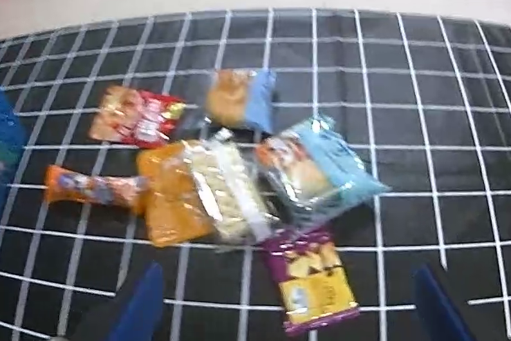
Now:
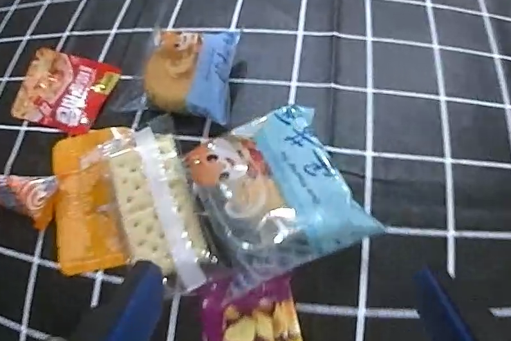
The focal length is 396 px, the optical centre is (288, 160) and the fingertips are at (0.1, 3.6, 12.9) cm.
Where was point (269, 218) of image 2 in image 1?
[313, 185]
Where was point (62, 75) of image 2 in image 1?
[133, 106]
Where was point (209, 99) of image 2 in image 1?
[259, 116]
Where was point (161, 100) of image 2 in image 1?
[224, 119]
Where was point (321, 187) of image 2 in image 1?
[345, 163]
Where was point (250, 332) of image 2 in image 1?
[306, 266]
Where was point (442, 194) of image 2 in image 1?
[426, 169]
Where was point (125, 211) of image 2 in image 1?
[207, 194]
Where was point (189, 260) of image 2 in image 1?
[259, 221]
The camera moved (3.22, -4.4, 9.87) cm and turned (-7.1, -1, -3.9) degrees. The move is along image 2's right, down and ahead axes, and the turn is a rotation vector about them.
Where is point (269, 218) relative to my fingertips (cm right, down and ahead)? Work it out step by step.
Same point in image 1: (313, 185)
Lens distortion: small
With the camera's turn undone = (313, 185) rotated by (7.1, 1, 3.9) degrees = (320, 138)
Parallax in y = 138 - 218 = -80 px
Pixels from centre = 138 - 160 = -22 px
Depth = (focal length · move down - pixels from centre · move ahead) / parallax = (396 · (-4.4) - (-22) · 9.87) / (-80) = (-1742.4 - (-217.14)) / (-80) = -1525.26 / (-80) = 19.1 cm
Right of the camera = (x - centre x) · depth / focal length = (269 - 288) · 19.1 / 396 = -0.9 cm
Down from the camera = (y - centre y) · depth / focal length = (218 - 160) · 19.1 / 396 = 2.8 cm
Offset = (right, down, depth) - fingertips = (-0.9, 2.8, 19.1) - (0.1, 3.6, 12.9) = (-1.0, -0.8, 6.2) cm
Between the fingers? no
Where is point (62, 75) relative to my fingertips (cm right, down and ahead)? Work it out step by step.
Same point in image 1: (133, 106)
Lens distortion: too large to triangulate
Depth by eye ≈ 25.9 cm
Right of the camera ≈ -17.1 cm
Down from the camera ≈ -6.4 cm
Offset = (right, down, depth) - fingertips = (-17.1, -6.4, 25.9) - (0.1, 3.6, 12.9) = (-17.2, -10.0, 13.0) cm
Between the fingers? no
